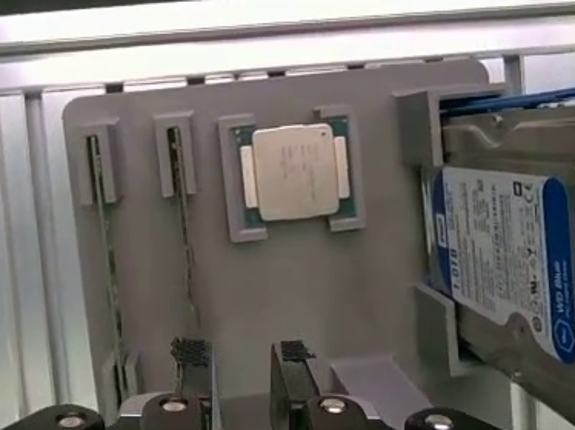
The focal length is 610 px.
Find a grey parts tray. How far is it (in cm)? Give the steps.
Location: (177, 252)
Opposite edges: (82, 258), (421, 223)
Size in the image = √((421 - 82)² + (258 - 223)²) = 341 px
True size ≈ 16.6 cm
Distance from the camera = focal length × true size / size in the image = 610 × 16.6 / 341 = 29.7 cm
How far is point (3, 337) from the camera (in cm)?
30.1
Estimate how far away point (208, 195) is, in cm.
29.0
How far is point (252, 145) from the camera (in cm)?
27.8
